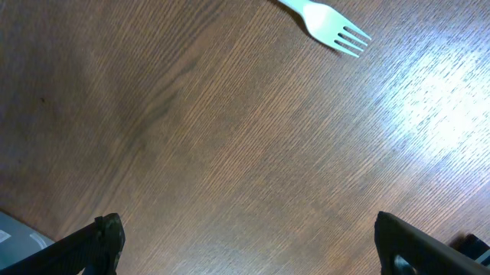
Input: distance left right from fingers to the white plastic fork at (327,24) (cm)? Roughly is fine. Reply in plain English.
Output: The sideways correction needed to align the end effector with the white plastic fork at (327,24) is 7 cm to the right.
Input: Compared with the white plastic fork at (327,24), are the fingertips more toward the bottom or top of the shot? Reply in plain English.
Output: The fingertips are closer to the bottom edge than the white plastic fork at (327,24).
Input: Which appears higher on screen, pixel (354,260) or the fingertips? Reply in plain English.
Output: In the picture, the fingertips appear higher than pixel (354,260).
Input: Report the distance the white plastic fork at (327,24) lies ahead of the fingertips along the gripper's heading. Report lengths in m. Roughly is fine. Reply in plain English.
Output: The approach depth from the fingertips to the white plastic fork at (327,24) is about 0.15 m.
